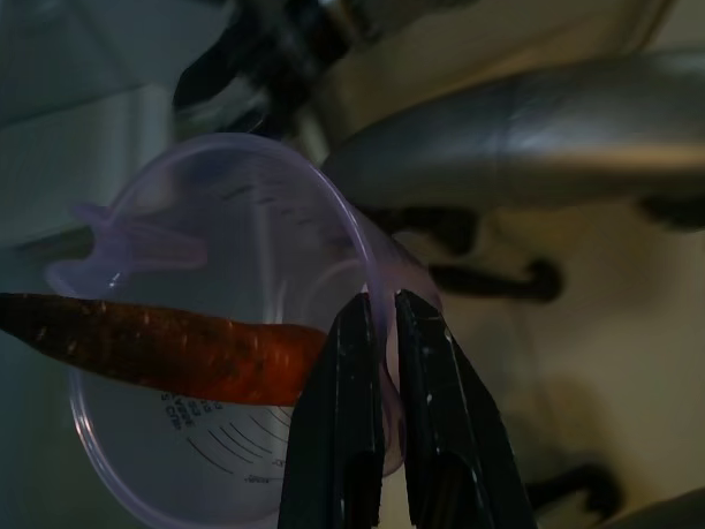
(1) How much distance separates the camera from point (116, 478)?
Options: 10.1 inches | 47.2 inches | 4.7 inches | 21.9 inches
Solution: 4.7 inches
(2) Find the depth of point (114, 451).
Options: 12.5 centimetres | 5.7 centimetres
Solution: 12.5 centimetres
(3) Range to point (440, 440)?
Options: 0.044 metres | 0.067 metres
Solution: 0.067 metres
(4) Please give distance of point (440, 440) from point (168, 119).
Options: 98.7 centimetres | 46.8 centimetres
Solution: 46.8 centimetres
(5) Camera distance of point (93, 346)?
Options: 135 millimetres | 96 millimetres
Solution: 96 millimetres
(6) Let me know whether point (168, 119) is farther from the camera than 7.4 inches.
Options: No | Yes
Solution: Yes
